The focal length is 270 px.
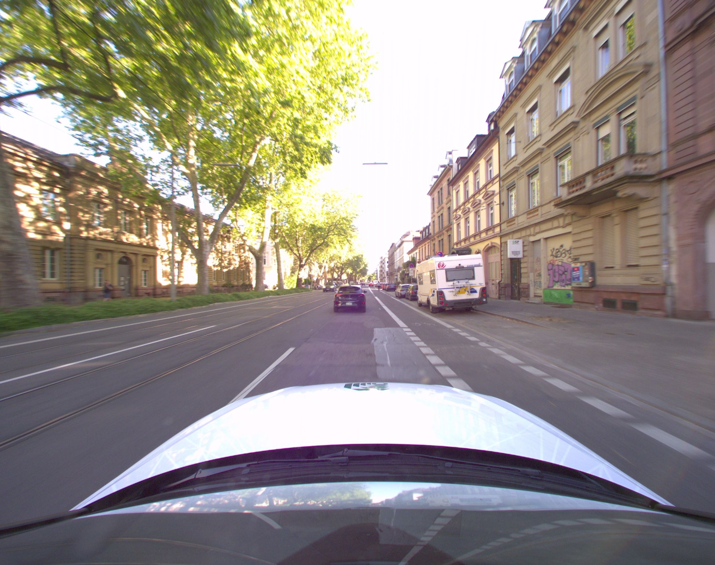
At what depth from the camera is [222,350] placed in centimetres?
625

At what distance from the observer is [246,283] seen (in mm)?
48930

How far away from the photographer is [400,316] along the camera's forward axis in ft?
41.0

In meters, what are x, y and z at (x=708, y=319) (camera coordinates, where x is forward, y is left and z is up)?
(7.70, -9.95, -1.08)

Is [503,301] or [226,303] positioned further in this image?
[226,303]

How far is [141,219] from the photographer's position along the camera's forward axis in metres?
26.3

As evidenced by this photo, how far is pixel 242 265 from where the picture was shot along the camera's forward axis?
45933 millimetres

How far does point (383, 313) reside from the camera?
43.8 feet

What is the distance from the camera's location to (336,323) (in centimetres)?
1019

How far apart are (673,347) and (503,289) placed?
45.1 feet

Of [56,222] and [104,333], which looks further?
[56,222]

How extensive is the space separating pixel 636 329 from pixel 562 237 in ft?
25.2

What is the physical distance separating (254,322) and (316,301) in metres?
12.1

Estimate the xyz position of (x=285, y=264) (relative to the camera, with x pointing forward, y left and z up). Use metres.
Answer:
(73.46, 21.17, 4.54)

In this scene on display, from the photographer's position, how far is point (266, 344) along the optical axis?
6.66m

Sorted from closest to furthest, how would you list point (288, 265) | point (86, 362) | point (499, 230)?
1. point (86, 362)
2. point (499, 230)
3. point (288, 265)

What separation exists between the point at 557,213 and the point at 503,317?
20.8 feet

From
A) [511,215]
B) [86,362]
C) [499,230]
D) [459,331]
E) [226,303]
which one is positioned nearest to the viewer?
[86,362]

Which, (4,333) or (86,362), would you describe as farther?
(4,333)

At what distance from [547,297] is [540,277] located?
1366mm

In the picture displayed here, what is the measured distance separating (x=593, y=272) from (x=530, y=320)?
4.31m

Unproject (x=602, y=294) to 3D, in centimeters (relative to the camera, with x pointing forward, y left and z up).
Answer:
(1089, -979, -55)

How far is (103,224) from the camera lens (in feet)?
74.9
